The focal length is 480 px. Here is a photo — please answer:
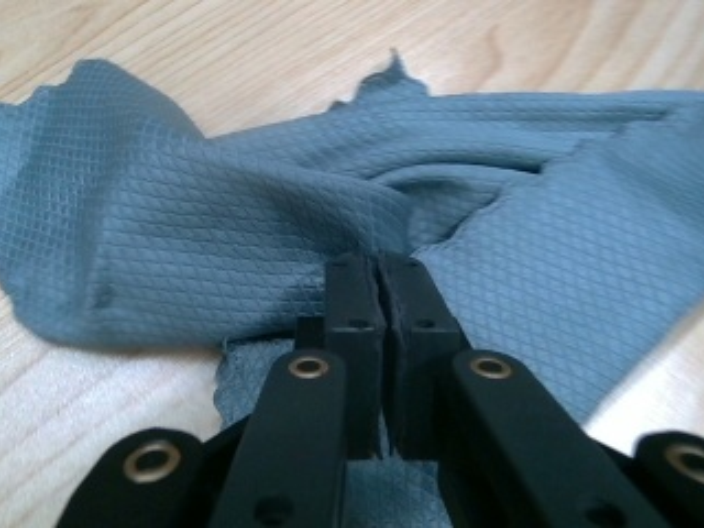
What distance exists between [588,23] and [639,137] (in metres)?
0.068

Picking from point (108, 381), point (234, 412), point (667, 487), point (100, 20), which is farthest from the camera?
point (100, 20)

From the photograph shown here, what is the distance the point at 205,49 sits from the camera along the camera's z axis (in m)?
0.153

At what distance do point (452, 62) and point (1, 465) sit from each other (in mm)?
167

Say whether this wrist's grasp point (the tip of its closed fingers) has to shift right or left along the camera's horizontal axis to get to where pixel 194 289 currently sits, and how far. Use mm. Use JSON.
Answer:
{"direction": "left", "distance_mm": 34}

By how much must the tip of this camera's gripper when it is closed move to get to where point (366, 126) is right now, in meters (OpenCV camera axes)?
(0.001, -0.042, 0.005)

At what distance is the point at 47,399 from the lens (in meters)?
0.108

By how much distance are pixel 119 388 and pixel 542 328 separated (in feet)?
0.316

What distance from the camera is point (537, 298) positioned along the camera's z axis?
0.329ft

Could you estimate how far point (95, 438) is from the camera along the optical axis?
10.6 centimetres

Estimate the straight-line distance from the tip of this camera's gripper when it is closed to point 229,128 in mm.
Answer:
68

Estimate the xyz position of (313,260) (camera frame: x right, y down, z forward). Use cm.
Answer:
(-0.8, -0.1, 10.2)

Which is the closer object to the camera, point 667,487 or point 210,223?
point 667,487

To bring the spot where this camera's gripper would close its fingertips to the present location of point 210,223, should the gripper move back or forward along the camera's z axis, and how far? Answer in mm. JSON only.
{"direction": "back", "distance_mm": 20}

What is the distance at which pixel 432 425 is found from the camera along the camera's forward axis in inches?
3.07

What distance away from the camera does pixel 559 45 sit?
16.5cm

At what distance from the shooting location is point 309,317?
9.3 centimetres

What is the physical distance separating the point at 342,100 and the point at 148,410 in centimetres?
10.4

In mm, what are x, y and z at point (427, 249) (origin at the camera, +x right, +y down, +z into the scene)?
(16, -3, 106)

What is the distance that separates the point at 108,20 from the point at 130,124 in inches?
3.38

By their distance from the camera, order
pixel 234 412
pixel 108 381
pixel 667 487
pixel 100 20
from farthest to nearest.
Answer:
pixel 100 20 > pixel 108 381 > pixel 234 412 > pixel 667 487

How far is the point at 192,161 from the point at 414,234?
5.4cm

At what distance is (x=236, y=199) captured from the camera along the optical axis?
0.094 m

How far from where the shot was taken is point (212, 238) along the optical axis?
9.5 centimetres

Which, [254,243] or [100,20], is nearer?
[254,243]

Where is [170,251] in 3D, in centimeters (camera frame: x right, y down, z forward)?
(-3.6, -0.2, 9.3)
